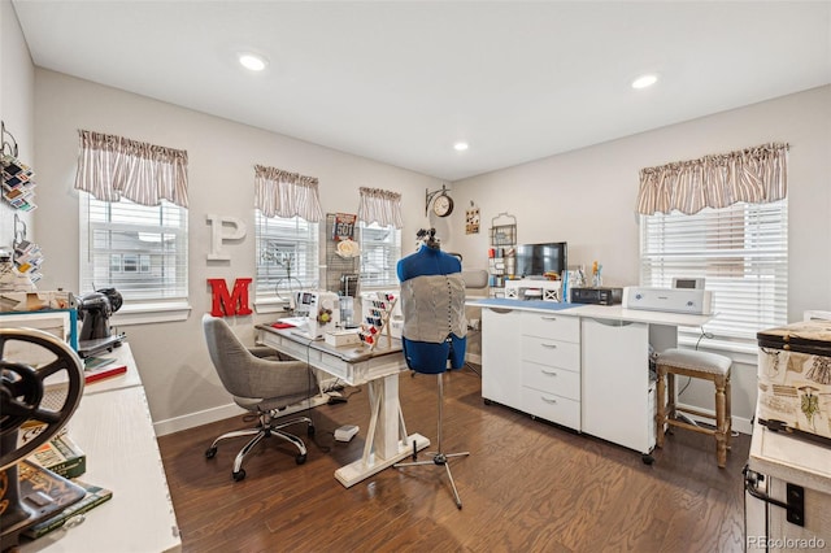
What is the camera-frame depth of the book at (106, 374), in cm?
154.2
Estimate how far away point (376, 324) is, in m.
2.119
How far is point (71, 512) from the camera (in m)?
0.668
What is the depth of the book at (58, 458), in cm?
79.4
